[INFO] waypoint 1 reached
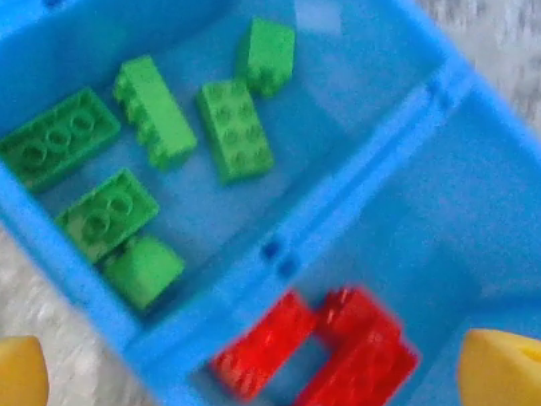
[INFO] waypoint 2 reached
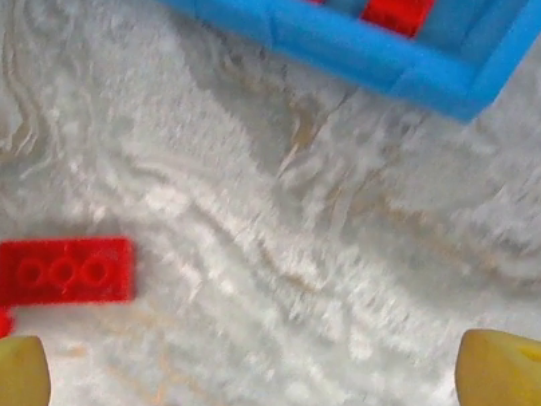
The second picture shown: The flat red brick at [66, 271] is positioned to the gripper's left.
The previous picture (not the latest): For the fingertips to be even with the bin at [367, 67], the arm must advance 26.2 cm.
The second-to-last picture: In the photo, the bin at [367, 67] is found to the right of the gripper.
